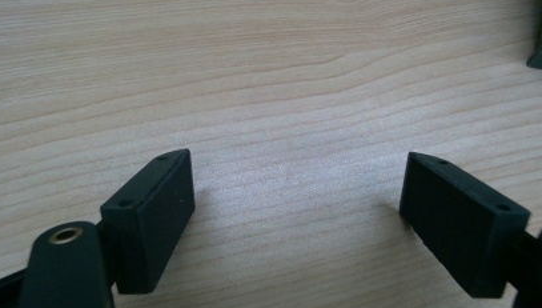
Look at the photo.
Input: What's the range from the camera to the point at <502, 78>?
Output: 13.9 centimeters
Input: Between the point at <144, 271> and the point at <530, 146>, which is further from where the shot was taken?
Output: the point at <530, 146>
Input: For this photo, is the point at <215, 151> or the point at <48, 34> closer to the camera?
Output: the point at <215, 151>
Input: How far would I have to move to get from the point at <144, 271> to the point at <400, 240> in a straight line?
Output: 8.4 centimeters
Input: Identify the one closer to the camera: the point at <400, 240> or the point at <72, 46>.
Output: the point at <400, 240>
